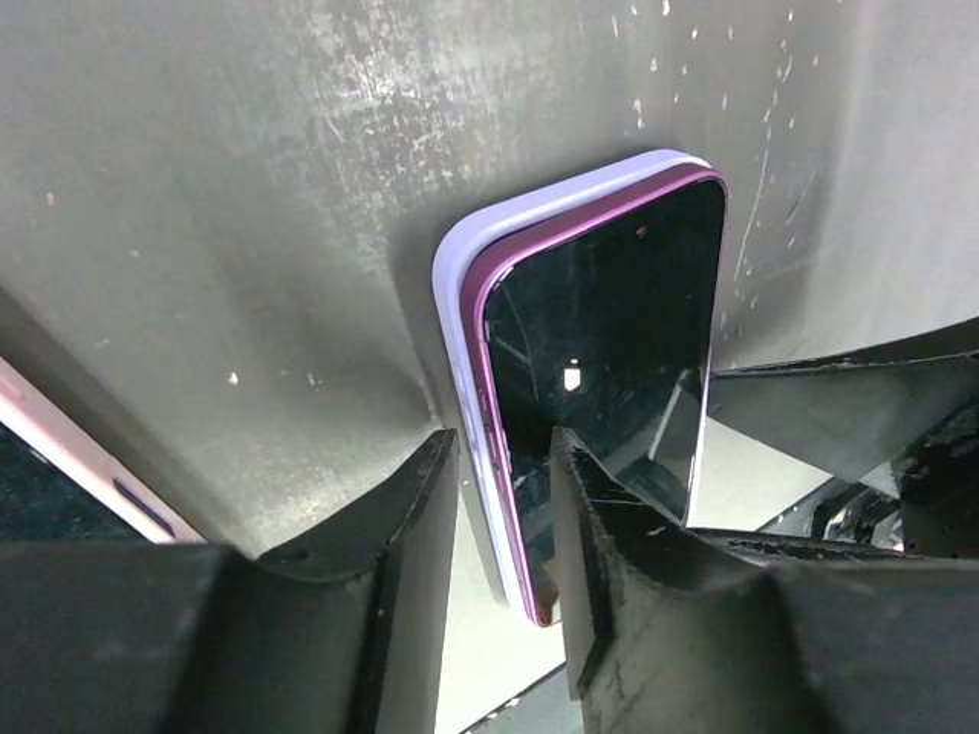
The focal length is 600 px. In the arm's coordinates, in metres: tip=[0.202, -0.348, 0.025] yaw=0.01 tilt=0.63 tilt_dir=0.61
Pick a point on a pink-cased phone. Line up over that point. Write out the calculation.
Pink-cased phone: pixel (497, 260)
Going straight down, the gripper lands at: (501, 444)
Error right in the image ≈ -0.003 m
Error up in the image ≈ 0.051 m
Image right, in the arm's axes = (cos(yaw), sin(yaw)) = (cos(0.01), sin(0.01)) = (1.000, 0.010)
Image up, in the arm's axes = (-sin(yaw), cos(yaw)) = (-0.010, 1.000)
Move = error right * image right + error up * image up = -0.003 * (1.000, 0.010) + 0.051 * (-0.010, 1.000) = (-0.004, 0.051) m
New position = tip + move = (0.202, -0.348) + (-0.004, 0.051) = (0.198, -0.297) m
Distance to move = sqrt((-0.004)^2 + 0.051^2) = 0.051 m
Lined up already (within 0.02 m)? 0.051 >= 0.02, so no
